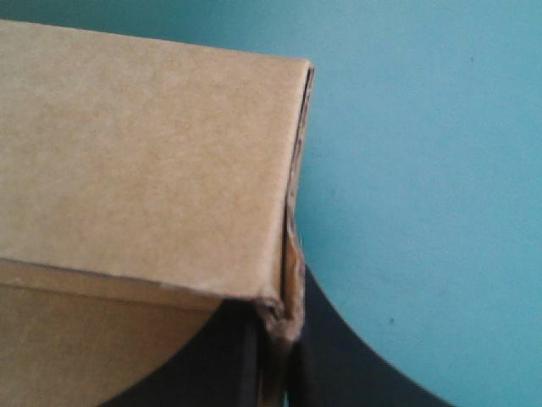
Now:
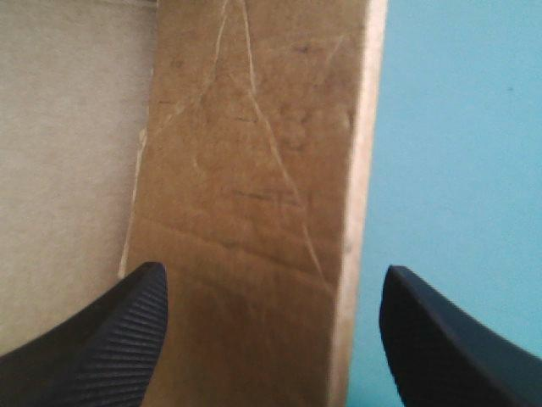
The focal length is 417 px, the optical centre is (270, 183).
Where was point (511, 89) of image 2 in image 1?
[472, 56]
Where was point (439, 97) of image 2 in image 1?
[415, 66]
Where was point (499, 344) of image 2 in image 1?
on the gripper
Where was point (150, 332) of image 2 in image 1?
on the gripper
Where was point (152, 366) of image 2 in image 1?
on the gripper
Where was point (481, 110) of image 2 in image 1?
[449, 74]
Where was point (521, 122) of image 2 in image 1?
[481, 82]
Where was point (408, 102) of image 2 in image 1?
[391, 70]
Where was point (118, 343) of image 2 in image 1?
on the gripper
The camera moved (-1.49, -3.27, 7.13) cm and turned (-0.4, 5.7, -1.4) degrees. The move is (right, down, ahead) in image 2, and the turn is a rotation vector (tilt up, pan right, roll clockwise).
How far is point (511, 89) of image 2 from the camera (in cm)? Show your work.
Match in image 1: (472, 56)
Lens distortion: small
Corrected for the turn = (472, 56) rotated by (0.4, -5.7, 1.4) degrees = (426, 62)
Shift in x = 426 - 511 = -85 px
Pixels from centre = 426 - 270 = 156 px
Depth = (focal length * move right - pixels from centre * move ahead) / shift = (417 * (-1.49) - 156 * 7.13) / (-85) = (-621.33 - 1112.28) / (-85) = -1733.61 / (-85) = 20.4 cm
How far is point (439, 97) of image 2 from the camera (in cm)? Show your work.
Match in image 1: (415, 66)
Lens distortion: small
Corrected for the turn = (415, 66) rotated by (0.4, -5.7, 1.4) degrees = (373, 69)
Shift in x = 373 - 439 = -66 px
Pixels from centre = 373 - 270 = 103 px
Depth = (focal length * move right - pixels from centre * move ahead) / shift = (417 * (-1.49) - 103 * 7.13) / (-66) = (-621.33 - 734.39) / (-66) = -1355.72 / (-66) = 20.5 cm
